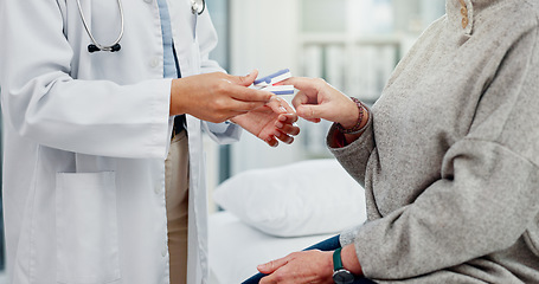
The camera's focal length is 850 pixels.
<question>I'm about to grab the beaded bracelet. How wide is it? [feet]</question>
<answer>about 0.2 feet</answer>
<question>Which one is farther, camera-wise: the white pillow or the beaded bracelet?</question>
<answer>the white pillow</answer>
